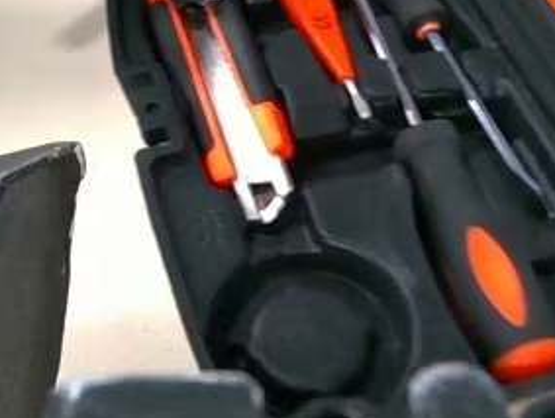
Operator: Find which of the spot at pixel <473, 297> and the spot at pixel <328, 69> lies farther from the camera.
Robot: spot at pixel <328, 69>
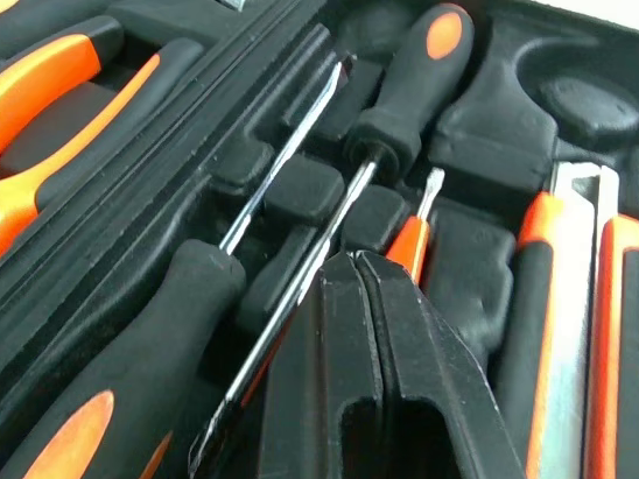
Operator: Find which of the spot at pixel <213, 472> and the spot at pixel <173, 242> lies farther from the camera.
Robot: spot at pixel <173, 242>
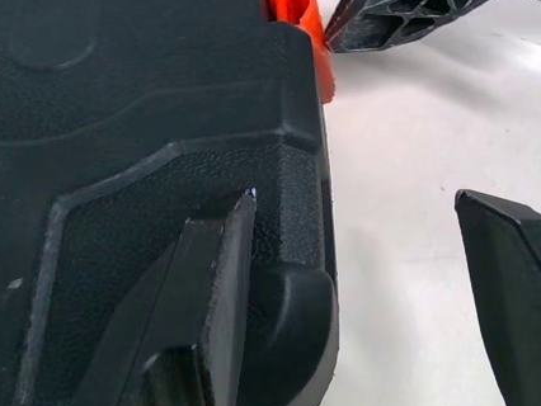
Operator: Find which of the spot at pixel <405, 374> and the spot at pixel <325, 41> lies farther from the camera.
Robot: spot at pixel <325, 41>
